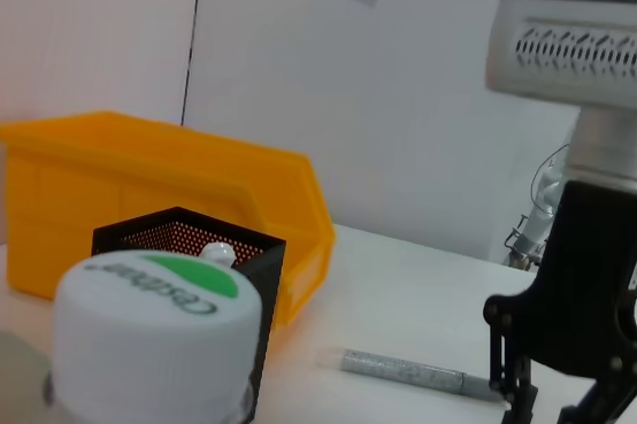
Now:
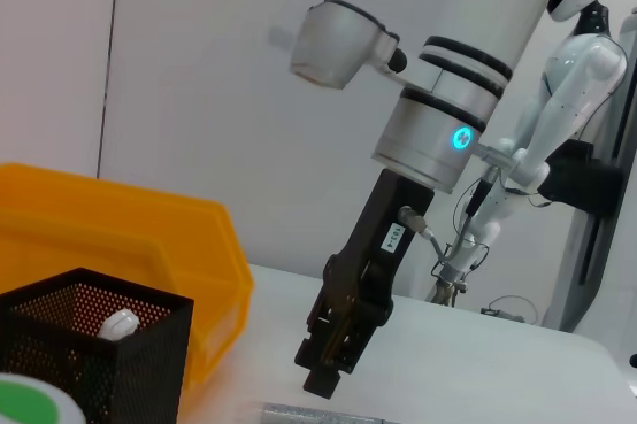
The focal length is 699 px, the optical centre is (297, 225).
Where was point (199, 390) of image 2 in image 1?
[281, 334]
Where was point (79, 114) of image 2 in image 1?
[168, 67]
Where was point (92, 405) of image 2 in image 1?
hidden
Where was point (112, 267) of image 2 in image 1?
[205, 209]
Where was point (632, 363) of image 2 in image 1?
out of view
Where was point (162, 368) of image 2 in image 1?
hidden
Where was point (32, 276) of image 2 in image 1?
[130, 215]
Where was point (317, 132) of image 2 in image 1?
[401, 90]
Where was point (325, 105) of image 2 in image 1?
[411, 62]
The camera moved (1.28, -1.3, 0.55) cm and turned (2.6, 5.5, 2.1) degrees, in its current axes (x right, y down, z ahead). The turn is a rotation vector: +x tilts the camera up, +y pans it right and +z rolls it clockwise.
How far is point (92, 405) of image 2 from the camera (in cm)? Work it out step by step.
Same point in image 1: hidden, so can't triangulate
Depth by eye ≈ 30.7 cm
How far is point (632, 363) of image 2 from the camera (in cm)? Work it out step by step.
Same point in image 1: out of view, so can't triangulate
Depth by eye ≈ 190.3 cm
